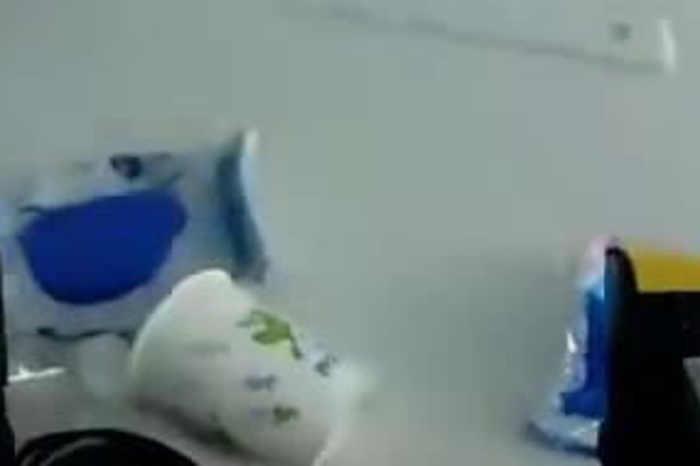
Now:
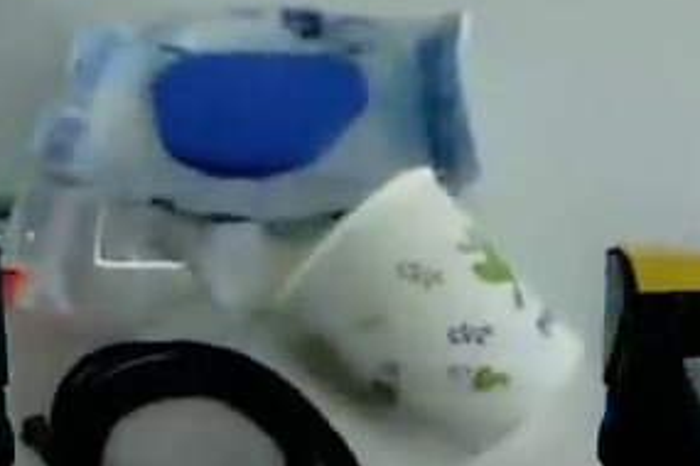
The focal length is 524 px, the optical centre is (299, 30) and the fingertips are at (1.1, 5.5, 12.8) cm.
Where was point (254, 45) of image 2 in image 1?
[92, 193]
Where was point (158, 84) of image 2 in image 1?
[25, 239]
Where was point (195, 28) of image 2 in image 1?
[45, 186]
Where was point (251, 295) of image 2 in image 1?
[123, 387]
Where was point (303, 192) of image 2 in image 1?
[145, 303]
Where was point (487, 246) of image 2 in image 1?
[270, 318]
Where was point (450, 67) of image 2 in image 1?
[238, 181]
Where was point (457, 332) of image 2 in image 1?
[247, 384]
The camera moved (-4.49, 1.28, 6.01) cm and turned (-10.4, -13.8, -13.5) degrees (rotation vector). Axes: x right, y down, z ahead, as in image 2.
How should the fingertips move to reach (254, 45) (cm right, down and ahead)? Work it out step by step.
Match in image 1: (92, 193)
Lens distortion: too large to triangulate
Depth by eye: about 28.1 cm
Right of the camera = (x - centre x) * depth / focal length = (254 - 299) * 28.1 / 524 = -2.4 cm
Down from the camera = (y - centre y) * depth / focal length = (45 - 30) * 28.1 / 524 = 0.8 cm
From the fingertips = (right, down, depth) - fingertips = (-2.4, 0.8, 28.1) - (1.1, 5.5, 12.8) = (-3.5, -4.7, 15.3) cm
Between the fingers? no
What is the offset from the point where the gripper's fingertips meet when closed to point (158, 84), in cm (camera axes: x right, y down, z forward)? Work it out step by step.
Match in image 1: (25, 239)
Lens distortion: too large to triangulate
Depth by eye: about 26.7 cm
Right of the camera: about -7.4 cm
Down from the camera: about 2.8 cm
From the fingertips = (right, down, depth) - fingertips = (-7.4, 2.8, 26.7) - (1.1, 5.5, 12.8) = (-8.5, -2.7, 13.9) cm
Between the fingers? no
